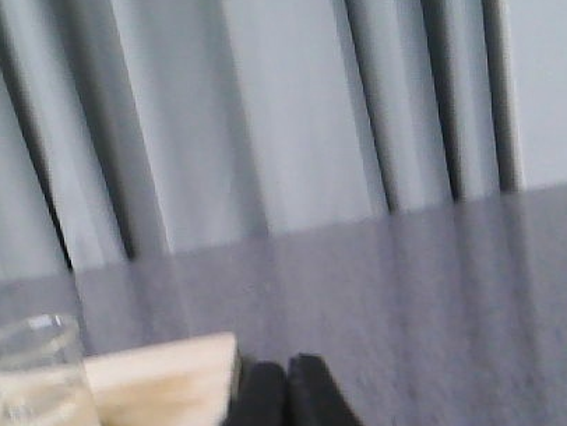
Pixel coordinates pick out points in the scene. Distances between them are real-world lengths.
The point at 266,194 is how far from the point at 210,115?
10.9 cm
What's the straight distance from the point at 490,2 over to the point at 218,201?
36.0 cm
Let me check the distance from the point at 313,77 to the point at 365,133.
8.1 cm
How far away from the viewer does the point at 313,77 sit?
72.8 cm
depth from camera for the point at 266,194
77.8 cm
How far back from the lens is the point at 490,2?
72.3 cm
